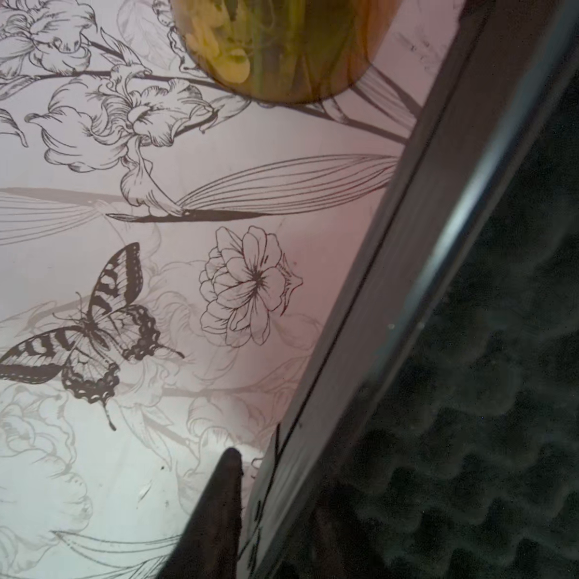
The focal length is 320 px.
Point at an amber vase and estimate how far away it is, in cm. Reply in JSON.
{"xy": [286, 51], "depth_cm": 18.2}
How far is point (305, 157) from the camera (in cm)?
20.0
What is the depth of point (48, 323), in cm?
16.7
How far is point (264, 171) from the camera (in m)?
0.20
